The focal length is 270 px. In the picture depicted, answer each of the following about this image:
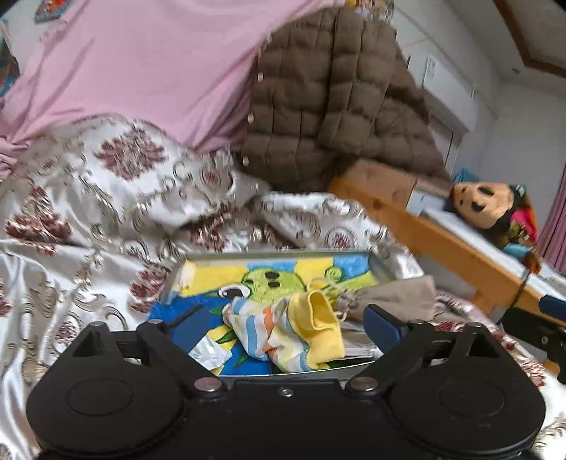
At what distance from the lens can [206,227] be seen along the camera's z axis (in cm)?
52.7

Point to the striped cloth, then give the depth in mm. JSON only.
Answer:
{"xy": [280, 331], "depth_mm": 287}

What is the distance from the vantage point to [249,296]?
40.6 centimetres

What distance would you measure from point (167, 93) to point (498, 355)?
0.96 meters

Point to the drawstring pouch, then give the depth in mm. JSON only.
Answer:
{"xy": [397, 295], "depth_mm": 321}

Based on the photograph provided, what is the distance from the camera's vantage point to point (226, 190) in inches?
24.24

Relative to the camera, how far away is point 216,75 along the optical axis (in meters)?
0.81

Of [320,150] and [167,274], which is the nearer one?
[167,274]

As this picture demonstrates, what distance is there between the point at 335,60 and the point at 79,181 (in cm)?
66.9

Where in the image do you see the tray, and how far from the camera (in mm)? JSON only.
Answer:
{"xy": [378, 270], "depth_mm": 451}

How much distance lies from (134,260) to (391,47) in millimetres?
822

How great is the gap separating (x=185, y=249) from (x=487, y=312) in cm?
57.3

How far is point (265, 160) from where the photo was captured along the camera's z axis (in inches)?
28.26

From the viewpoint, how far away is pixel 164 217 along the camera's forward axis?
45.6cm

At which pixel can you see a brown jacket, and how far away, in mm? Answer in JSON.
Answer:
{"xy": [337, 116], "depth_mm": 603}

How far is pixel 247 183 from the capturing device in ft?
2.01

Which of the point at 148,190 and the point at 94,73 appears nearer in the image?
the point at 148,190

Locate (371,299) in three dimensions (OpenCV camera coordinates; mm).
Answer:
(117, 91, 331)

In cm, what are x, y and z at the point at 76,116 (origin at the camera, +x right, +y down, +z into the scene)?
(-58.4, -33.1, 53.2)

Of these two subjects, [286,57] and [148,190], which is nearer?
[148,190]

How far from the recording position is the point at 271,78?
27.64 inches

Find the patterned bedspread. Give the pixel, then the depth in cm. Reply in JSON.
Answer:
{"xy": [88, 219], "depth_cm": 39.1}
